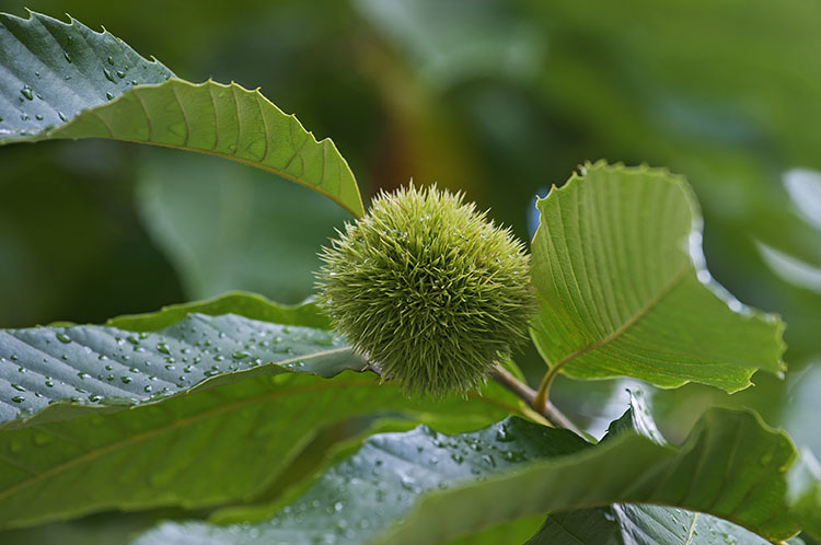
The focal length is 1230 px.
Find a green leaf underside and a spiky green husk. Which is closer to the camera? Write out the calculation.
Green leaf underside: at (638, 288), depth: about 26.1 cm
Spiky green husk: at (427, 290), depth: about 30.2 cm
Compare the depths: 26.1 < 30.2
Closer to the camera: green leaf underside
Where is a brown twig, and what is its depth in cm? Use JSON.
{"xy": [532, 398], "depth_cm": 32.6}
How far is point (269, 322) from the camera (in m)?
0.352
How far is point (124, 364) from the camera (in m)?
0.314
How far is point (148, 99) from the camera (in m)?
0.274
